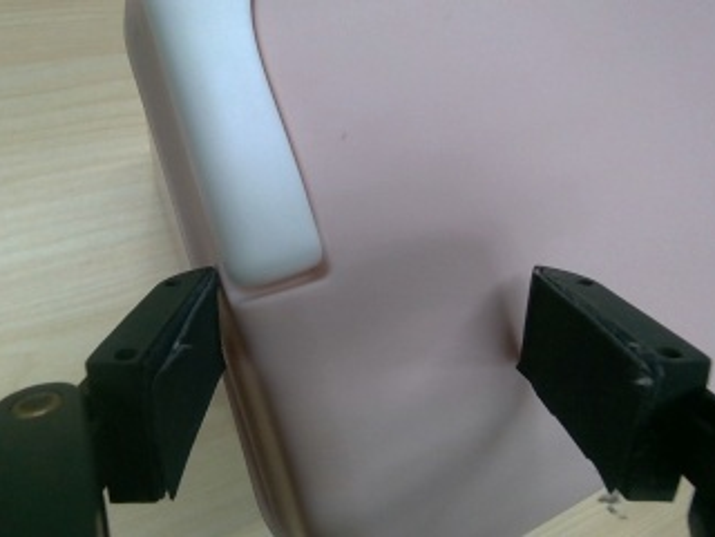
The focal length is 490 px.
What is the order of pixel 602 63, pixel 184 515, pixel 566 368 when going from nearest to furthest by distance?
pixel 566 368, pixel 602 63, pixel 184 515

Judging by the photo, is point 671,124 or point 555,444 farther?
point 671,124

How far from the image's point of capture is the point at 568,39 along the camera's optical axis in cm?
13.6

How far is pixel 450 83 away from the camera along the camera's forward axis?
114 millimetres

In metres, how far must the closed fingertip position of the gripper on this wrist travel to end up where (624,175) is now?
0.083

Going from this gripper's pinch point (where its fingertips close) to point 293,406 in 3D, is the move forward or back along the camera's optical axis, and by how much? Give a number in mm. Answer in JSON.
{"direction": "back", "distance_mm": 22}

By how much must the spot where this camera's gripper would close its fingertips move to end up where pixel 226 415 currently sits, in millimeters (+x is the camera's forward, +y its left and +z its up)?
(116, 65, -63)

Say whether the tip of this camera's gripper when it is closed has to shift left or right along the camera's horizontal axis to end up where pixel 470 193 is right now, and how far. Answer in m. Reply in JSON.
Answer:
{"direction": "right", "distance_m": 0.023}

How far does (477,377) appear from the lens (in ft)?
0.347

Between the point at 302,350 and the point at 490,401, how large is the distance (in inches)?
1.72

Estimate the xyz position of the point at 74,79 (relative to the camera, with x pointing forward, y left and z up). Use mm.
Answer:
(213, 130, 87)

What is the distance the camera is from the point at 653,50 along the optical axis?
0.153m

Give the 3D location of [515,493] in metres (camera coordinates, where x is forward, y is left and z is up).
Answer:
(0.109, -0.035, -0.050)

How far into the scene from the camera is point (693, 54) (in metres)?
0.162

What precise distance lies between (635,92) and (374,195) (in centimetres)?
9.8

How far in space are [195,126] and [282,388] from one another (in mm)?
51

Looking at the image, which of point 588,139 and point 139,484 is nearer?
point 139,484

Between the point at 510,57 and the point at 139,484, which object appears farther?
the point at 510,57

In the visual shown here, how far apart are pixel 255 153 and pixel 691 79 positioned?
0.486ft

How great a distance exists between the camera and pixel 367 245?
3.86 inches

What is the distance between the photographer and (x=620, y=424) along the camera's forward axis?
7.5cm

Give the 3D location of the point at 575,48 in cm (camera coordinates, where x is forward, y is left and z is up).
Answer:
(13.7, -6.0, 6.1)

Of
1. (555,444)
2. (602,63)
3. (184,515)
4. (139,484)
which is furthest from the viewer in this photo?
(184,515)

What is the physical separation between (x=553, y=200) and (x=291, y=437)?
0.086 meters

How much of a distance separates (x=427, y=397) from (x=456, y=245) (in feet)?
0.109

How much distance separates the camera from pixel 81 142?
0.698 ft

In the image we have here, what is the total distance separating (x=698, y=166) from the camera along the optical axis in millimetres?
156
